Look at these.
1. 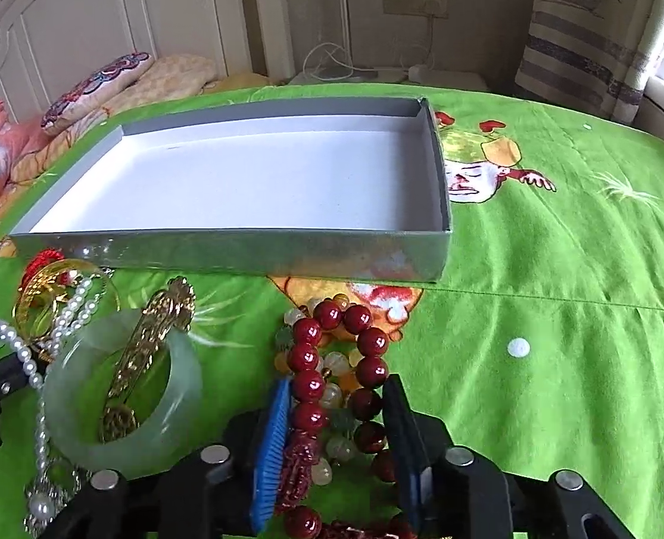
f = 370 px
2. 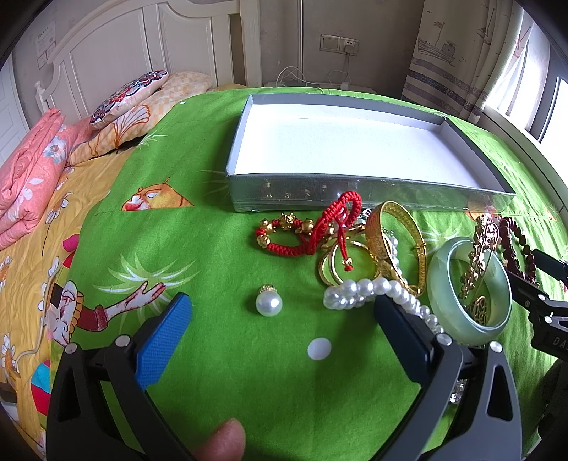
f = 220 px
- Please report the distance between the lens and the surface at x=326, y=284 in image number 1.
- roughly 177mm
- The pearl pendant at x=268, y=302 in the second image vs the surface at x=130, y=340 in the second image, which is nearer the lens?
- the surface at x=130, y=340 in the second image
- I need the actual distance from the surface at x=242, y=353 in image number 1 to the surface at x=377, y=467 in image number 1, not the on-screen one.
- roughly 76mm
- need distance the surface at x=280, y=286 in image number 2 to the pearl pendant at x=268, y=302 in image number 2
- roughly 17mm
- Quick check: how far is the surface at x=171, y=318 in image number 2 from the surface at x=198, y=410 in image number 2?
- roughly 52mm
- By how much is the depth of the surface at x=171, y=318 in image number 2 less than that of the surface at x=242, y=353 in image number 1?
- 69mm
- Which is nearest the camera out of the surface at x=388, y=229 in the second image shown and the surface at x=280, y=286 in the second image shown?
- the surface at x=280, y=286 in the second image shown
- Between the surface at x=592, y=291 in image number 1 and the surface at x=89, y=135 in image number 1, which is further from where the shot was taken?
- the surface at x=89, y=135 in image number 1
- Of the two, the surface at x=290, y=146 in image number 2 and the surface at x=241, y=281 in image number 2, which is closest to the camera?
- the surface at x=241, y=281 in image number 2
